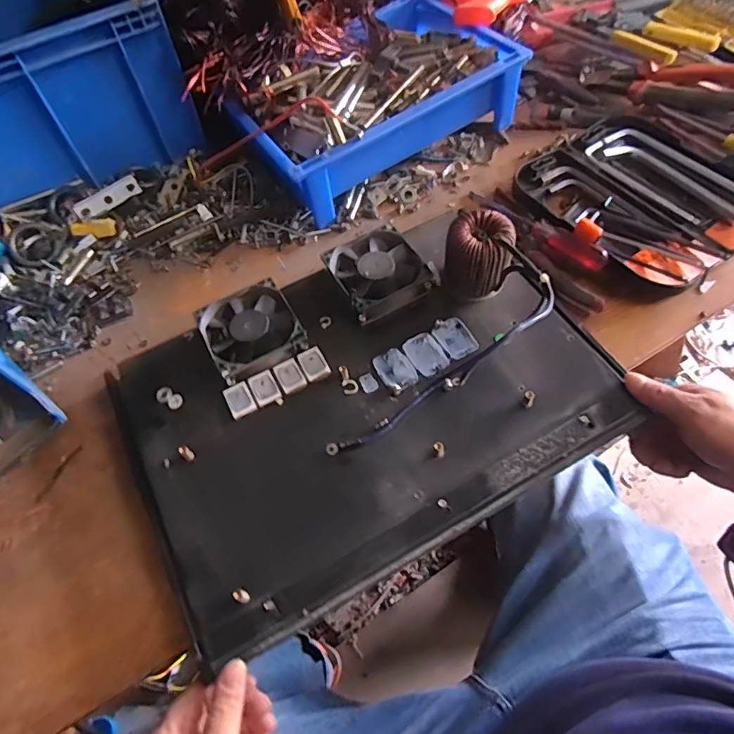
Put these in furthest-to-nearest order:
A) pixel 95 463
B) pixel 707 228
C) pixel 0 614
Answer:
pixel 707 228 > pixel 95 463 > pixel 0 614

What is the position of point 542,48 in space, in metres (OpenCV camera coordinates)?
(0.250, -0.455, 0.718)

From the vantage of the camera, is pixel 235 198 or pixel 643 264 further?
pixel 235 198

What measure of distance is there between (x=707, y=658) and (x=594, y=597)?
9.4cm

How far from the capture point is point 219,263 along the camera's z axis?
552mm

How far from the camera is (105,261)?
546 mm

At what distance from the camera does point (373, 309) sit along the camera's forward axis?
0.46 m

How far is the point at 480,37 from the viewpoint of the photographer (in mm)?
583

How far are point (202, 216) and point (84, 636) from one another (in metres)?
0.42

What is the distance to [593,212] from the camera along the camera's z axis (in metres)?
0.52

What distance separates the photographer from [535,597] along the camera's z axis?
20.17 inches

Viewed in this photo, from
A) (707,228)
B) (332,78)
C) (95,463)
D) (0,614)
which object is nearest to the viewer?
(0,614)

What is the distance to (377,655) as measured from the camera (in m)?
0.92

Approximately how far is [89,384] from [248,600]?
0.27 m

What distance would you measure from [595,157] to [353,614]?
894 mm

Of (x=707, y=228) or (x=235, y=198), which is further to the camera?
(x=235, y=198)

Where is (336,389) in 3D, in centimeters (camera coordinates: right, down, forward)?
(-2.6, 1.9, 43.5)

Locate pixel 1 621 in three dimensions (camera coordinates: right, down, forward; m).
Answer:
(-0.272, 0.190, 0.374)

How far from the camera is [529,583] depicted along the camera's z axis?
525 millimetres

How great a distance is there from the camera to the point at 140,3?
481 millimetres

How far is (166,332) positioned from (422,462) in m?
0.29

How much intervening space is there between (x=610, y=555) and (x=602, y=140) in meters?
0.46
